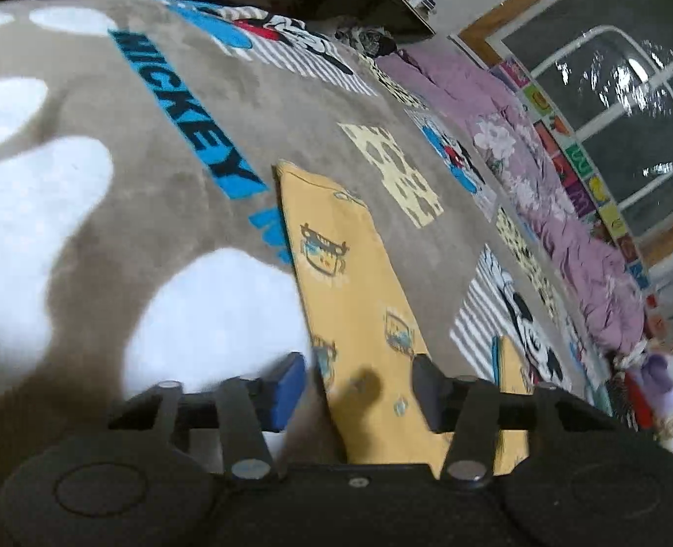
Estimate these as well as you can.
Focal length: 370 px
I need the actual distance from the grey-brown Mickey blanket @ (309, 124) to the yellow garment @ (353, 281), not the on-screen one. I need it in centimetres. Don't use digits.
Sixteen centimetres.

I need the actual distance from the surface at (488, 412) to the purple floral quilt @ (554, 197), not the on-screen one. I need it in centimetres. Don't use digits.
One hundred fifty-seven centimetres.

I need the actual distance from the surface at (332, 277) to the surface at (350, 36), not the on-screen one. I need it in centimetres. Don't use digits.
One hundred fifty centimetres.

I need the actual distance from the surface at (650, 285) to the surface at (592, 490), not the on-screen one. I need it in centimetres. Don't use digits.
Two hundred one centimetres.

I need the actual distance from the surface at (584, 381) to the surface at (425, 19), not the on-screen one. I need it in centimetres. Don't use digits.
One hundred sixty-four centimetres.

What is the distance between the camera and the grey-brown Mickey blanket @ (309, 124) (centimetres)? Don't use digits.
Thirty centimetres.

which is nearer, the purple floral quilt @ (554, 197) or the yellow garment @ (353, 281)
The yellow garment.

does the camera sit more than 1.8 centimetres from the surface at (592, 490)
Yes.

